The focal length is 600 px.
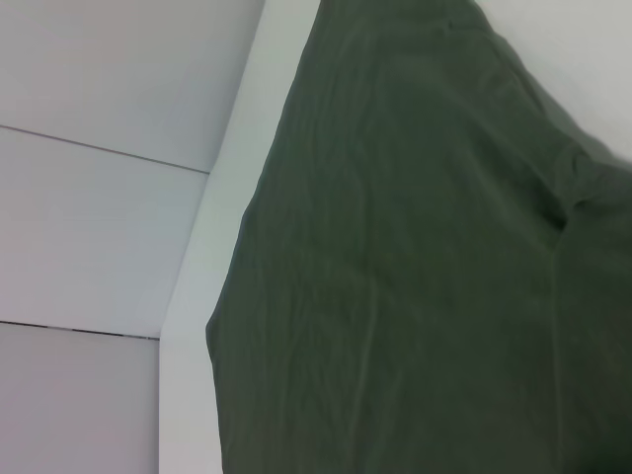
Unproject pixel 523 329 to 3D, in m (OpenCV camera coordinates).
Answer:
(0.086, 0.038, 0.255)

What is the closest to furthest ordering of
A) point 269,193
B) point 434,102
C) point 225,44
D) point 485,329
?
point 485,329 < point 434,102 < point 269,193 < point 225,44

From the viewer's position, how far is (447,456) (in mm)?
289

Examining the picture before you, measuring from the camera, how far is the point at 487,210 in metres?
0.292

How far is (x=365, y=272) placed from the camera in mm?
404

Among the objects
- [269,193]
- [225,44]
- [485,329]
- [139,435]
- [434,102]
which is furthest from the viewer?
[139,435]

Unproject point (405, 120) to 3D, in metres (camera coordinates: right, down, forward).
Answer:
(0.054, -0.076, 0.386)

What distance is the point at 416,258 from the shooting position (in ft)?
1.133

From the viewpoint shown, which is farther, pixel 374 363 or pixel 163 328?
pixel 163 328

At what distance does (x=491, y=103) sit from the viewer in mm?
303

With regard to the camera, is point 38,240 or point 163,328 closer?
point 38,240

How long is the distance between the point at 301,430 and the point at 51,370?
2.432 ft

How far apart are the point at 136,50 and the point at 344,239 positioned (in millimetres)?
546

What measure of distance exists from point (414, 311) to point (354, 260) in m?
0.094

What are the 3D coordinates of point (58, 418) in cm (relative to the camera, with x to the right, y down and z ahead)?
(-42.9, 29.4, 98.7)

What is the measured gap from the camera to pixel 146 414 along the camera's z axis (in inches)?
41.60

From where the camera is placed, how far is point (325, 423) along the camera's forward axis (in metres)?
0.423

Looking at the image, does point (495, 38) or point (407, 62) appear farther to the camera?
point (407, 62)

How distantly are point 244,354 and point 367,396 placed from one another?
28.9cm

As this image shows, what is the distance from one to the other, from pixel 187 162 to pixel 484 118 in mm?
725

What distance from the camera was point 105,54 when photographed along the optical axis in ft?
2.733

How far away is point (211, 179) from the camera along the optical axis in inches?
38.16

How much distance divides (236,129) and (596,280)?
711 mm
